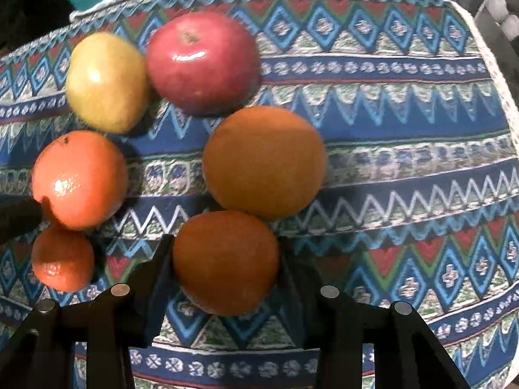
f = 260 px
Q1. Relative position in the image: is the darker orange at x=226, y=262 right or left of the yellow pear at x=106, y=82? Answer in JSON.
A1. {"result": "right"}

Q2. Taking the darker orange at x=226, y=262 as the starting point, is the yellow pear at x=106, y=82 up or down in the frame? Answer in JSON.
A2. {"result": "up"}

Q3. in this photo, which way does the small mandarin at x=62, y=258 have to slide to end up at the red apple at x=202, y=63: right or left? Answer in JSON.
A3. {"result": "right"}

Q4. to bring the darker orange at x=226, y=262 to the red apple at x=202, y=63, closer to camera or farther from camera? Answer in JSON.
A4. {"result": "farther"}

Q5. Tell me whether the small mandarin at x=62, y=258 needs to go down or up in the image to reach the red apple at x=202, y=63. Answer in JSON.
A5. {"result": "up"}

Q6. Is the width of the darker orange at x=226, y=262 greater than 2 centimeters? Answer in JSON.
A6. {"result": true}

